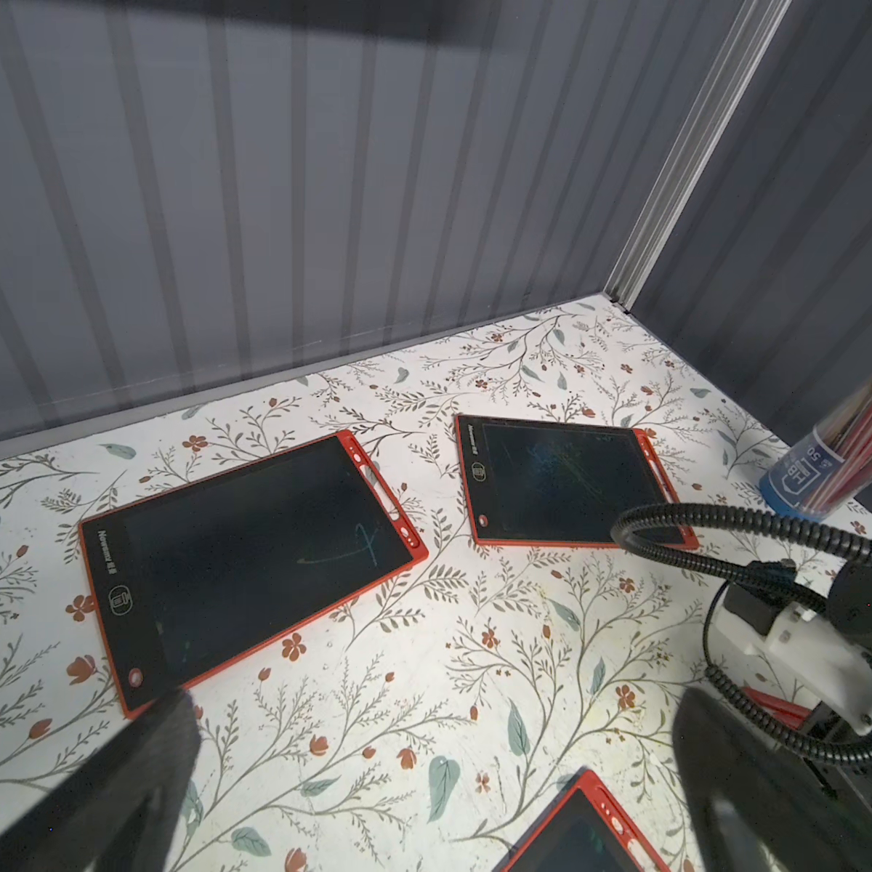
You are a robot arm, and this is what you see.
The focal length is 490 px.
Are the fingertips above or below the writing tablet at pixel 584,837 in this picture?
above
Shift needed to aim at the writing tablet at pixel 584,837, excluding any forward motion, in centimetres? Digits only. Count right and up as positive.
[9.3, -25.0]
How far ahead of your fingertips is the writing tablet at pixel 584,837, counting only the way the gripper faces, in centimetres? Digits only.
9.9
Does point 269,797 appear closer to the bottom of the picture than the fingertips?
yes
